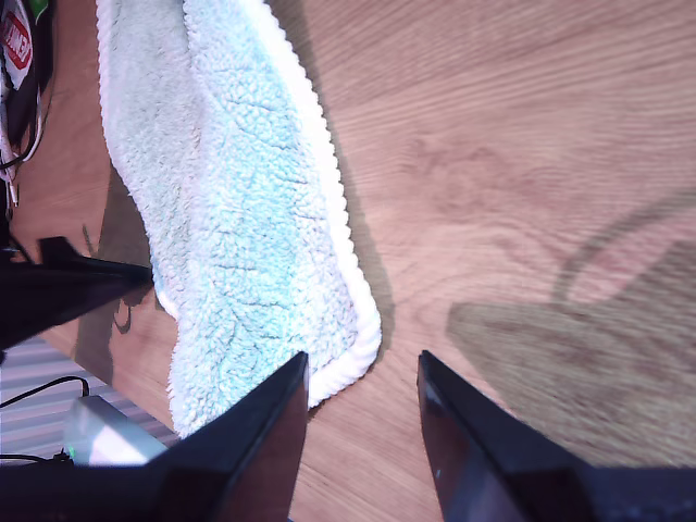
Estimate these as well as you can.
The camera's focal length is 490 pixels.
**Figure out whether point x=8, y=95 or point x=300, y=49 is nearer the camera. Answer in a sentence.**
Looking at point x=300, y=49 and point x=8, y=95, what sits nearer the lens is point x=300, y=49.

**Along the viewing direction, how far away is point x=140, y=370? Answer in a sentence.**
The picture puts point x=140, y=370 at a depth of 36.4 cm.

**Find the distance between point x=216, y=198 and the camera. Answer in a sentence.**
Along the camera's viewing axis, point x=216, y=198 is 23.1 cm out.

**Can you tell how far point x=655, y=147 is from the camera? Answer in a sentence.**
In this image, the depth of point x=655, y=147 is roughly 11.0 cm.

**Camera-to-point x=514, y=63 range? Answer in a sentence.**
Judging by eye, point x=514, y=63 is 13.5 cm from the camera.

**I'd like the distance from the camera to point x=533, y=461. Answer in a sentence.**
Measured from the camera, point x=533, y=461 is 7.9 cm away.

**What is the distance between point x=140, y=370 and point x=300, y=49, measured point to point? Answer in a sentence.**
Going straight from point x=140, y=370 to point x=300, y=49 covers 26.6 cm.

